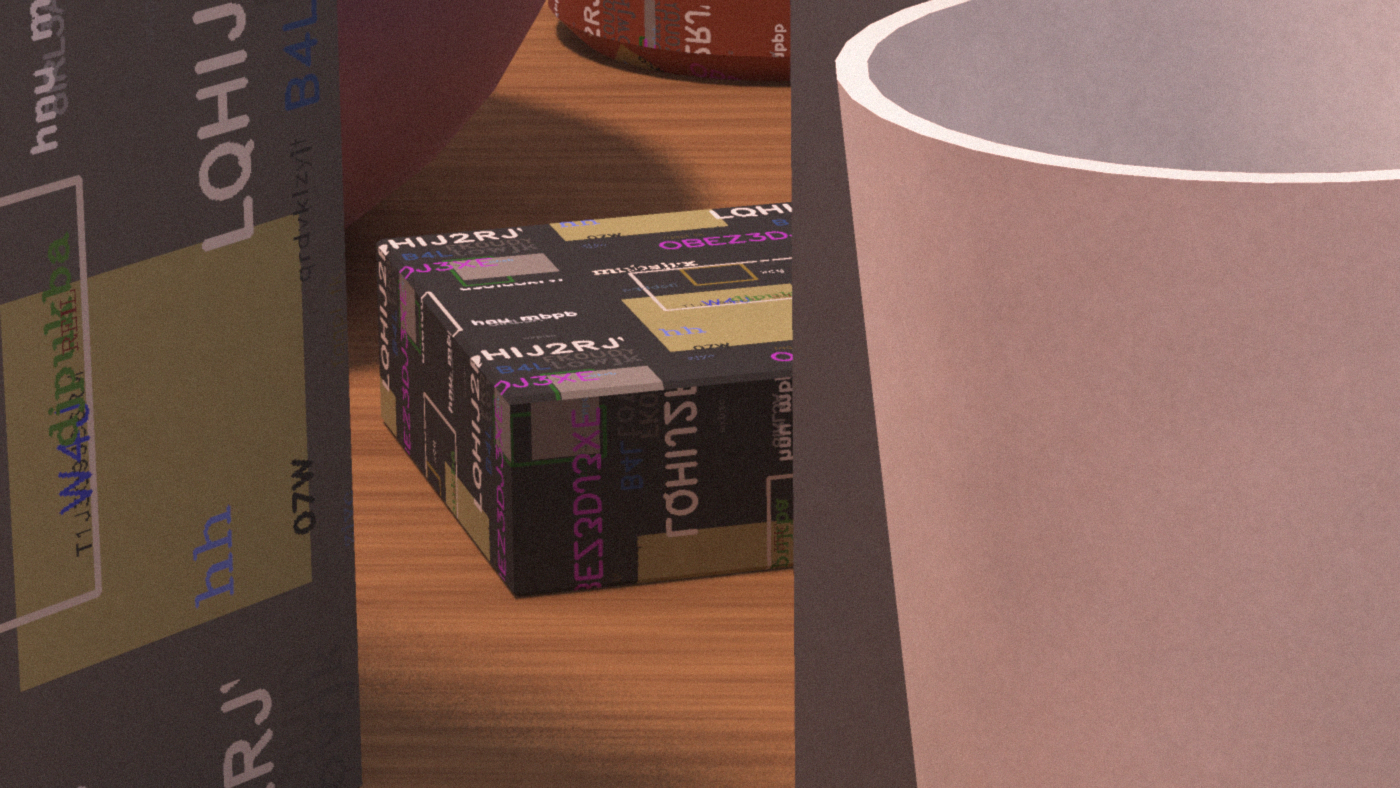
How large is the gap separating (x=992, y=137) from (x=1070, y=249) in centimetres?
6.1

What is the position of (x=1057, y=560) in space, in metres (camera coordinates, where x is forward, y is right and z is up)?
(0.504, 0.033, -0.015)

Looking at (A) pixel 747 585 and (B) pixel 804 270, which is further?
(A) pixel 747 585

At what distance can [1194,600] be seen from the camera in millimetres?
500

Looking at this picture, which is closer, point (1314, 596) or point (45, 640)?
point (1314, 596)

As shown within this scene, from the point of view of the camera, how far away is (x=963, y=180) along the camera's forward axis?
19.53 inches

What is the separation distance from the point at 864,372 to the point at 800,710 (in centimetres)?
4.1

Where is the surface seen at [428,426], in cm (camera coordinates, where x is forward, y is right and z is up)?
(75.4, -3.7, -0.4)

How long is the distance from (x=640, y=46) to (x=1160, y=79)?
411 millimetres

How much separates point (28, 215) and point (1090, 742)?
0.477 feet

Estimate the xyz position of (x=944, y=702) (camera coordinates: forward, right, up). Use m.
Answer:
(0.524, 0.023, -0.029)

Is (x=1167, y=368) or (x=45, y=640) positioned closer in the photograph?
(x=1167, y=368)

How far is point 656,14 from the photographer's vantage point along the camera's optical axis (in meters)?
0.959

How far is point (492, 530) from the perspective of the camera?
723 millimetres

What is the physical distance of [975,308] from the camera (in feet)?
1.642

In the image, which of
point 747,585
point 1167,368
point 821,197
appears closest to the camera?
point 1167,368

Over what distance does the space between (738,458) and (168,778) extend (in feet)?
0.387

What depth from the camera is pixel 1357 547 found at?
1.631ft

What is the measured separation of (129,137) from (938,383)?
12.9 centimetres

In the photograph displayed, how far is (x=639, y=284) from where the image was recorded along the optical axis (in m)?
0.753

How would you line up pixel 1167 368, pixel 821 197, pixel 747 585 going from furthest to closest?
pixel 747 585 → pixel 821 197 → pixel 1167 368

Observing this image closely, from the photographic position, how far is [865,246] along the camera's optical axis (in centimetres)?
51.7

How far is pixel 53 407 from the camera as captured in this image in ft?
1.970
